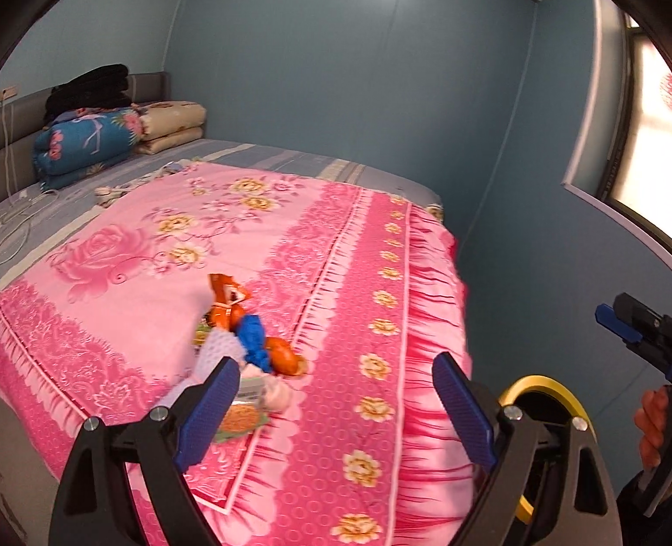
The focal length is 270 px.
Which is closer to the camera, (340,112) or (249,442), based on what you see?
(249,442)

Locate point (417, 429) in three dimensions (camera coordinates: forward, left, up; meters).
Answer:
(0.314, -0.114, -0.217)

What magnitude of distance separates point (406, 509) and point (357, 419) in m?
0.144

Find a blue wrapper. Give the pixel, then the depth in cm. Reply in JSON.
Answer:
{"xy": [254, 338], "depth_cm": 34.4}

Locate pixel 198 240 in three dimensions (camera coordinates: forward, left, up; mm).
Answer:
(588, 334, 82)

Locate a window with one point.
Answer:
[653, 147]

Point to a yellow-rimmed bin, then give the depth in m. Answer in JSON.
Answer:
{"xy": [549, 384], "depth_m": 0.330}

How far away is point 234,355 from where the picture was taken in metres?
0.302

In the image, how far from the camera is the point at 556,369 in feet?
1.679

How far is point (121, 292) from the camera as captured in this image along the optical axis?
39.9 cm

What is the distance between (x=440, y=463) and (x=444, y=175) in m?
1.611

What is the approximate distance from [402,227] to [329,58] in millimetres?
1319

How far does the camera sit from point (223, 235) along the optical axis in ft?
2.032

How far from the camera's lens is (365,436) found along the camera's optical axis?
0.978 feet

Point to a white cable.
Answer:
(13, 234)

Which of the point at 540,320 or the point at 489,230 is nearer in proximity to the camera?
the point at 540,320

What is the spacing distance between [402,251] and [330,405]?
0.499m

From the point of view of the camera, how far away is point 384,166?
1597mm

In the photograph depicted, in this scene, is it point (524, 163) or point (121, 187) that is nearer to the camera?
point (121, 187)

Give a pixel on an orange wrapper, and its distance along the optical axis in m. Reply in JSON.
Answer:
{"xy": [227, 301], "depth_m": 0.376}

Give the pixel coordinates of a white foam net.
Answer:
(218,352)

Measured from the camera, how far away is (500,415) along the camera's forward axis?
6.8 centimetres

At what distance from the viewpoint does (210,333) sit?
30.4 cm
